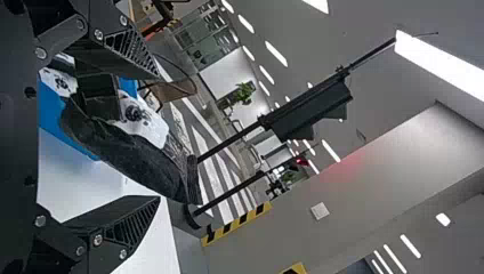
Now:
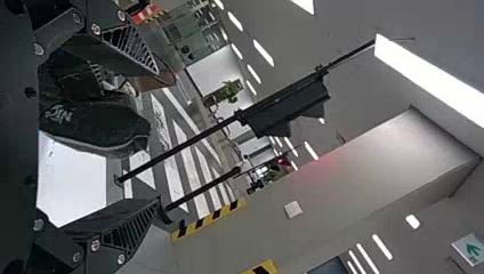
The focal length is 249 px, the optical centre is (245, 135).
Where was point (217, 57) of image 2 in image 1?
[229, 60]
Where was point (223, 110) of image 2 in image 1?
[237, 112]
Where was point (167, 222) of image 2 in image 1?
[195, 227]
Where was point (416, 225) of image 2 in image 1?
[446, 223]
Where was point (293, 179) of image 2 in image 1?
[318, 182]
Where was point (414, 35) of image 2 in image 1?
[439, 29]
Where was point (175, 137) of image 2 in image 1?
[195, 142]
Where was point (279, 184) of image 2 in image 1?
[303, 187]
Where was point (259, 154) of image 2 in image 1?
[275, 154]
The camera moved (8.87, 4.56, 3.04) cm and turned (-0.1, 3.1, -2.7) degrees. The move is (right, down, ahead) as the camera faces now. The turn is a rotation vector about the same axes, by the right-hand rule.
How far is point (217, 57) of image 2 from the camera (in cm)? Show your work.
Same point in image 1: (229, 60)
Lens distortion: small
With the camera's turn undone = (229, 60) rotated by (0.1, -3.1, 2.7) degrees = (219, 58)
Shift in x = 219 - 217 = 2 px, too small to triangulate
Estimated depth ≈ 789.7 cm
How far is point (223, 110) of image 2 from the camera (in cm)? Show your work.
Same point in image 1: (237, 112)
Lens distortion: small
With the camera's turn undone = (237, 112) rotated by (0.1, -3.1, 2.7) degrees = (225, 111)
Shift in x = 225 - 223 = 2 px, too small to triangulate
Estimated depth ≈ 861.3 cm
